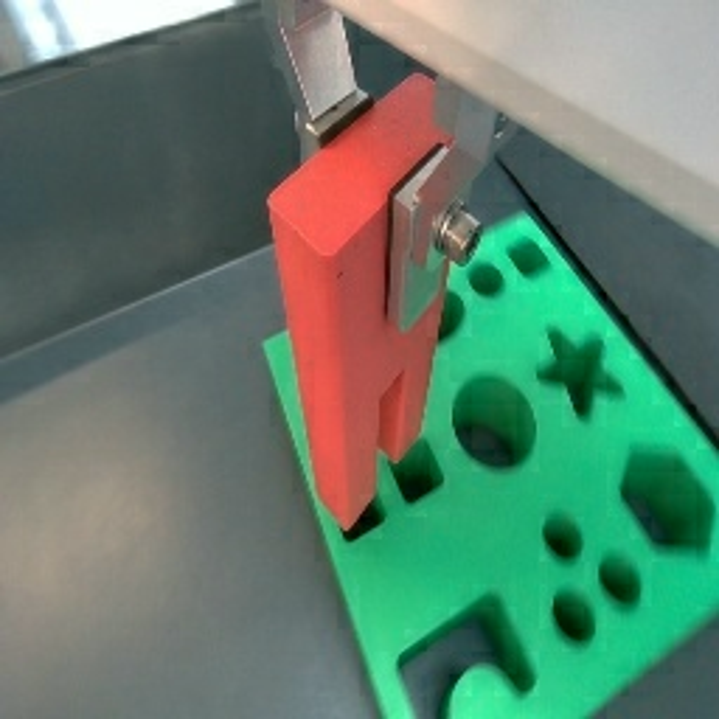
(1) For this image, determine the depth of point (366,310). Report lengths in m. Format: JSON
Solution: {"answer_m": 0.128}
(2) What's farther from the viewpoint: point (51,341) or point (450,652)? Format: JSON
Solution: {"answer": "point (51,341)"}
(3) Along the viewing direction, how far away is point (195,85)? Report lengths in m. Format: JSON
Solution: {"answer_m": 0.337}
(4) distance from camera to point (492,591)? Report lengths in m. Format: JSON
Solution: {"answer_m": 0.232}
